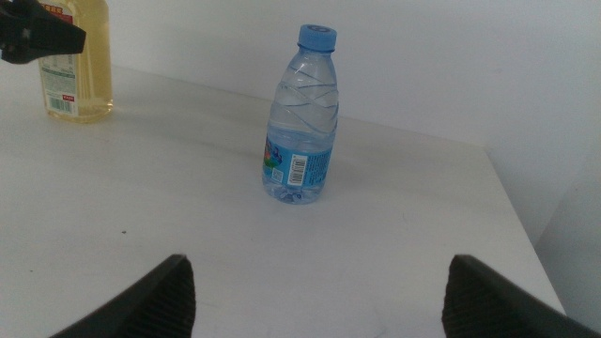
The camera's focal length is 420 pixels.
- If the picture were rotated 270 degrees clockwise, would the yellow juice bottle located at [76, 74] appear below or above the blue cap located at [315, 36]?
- below
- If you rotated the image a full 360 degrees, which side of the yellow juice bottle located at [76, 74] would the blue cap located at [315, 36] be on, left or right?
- right
